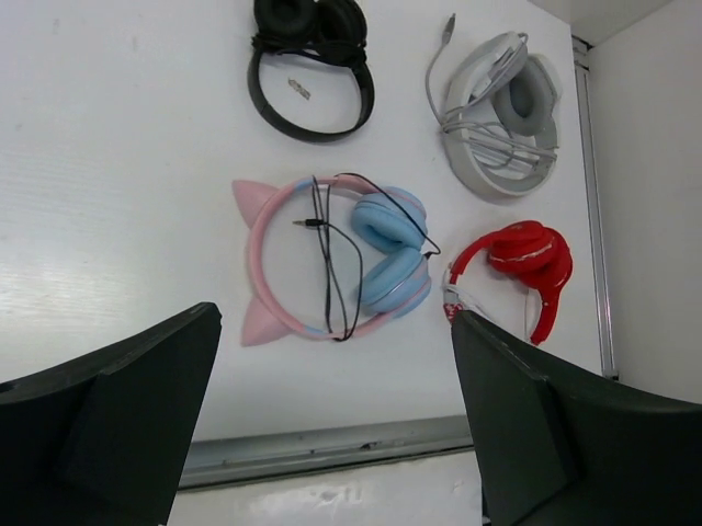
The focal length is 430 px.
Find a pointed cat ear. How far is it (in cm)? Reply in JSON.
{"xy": [252, 194], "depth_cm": 45.5}
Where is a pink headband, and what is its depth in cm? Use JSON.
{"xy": [269, 322], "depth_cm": 44.4}
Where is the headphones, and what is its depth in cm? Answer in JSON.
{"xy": [325, 32], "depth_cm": 49.1}
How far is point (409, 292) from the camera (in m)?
0.447
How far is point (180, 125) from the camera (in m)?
0.428
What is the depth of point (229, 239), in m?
0.437
